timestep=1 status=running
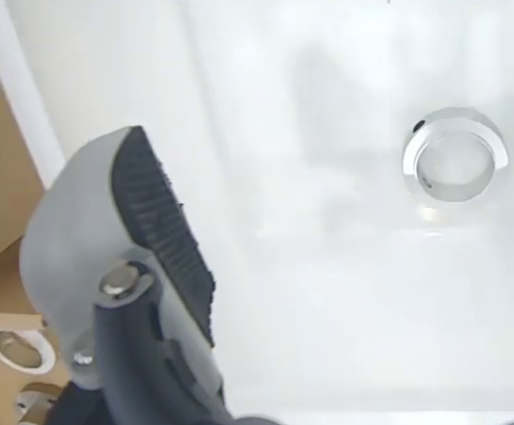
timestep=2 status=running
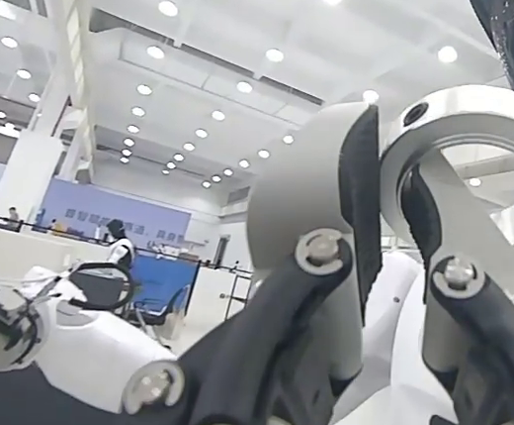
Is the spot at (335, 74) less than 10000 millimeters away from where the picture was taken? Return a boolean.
True
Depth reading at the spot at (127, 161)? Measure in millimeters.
8358
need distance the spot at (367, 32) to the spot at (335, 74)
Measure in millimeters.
1073
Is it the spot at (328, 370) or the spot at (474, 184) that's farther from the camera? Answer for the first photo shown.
spot at (328, 370)
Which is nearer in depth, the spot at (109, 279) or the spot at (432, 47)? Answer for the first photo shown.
spot at (109, 279)
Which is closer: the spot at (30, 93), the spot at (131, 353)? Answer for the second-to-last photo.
spot at (131, 353)
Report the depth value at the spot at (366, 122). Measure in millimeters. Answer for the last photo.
115
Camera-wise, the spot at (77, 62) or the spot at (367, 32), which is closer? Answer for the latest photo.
spot at (367, 32)
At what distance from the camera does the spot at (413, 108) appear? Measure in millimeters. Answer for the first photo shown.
206
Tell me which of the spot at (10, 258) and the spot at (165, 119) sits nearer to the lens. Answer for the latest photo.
spot at (10, 258)
